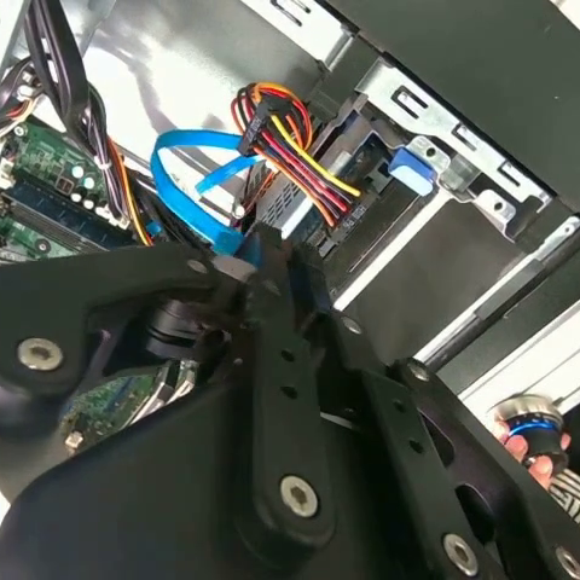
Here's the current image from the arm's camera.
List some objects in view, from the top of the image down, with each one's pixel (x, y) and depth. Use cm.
- multicolored power cable: [282, 122]; 17.9 cm
- green circuit board: [35, 150]; 31.7 cm
- blue plastic latch: [405, 167]; 16.9 cm

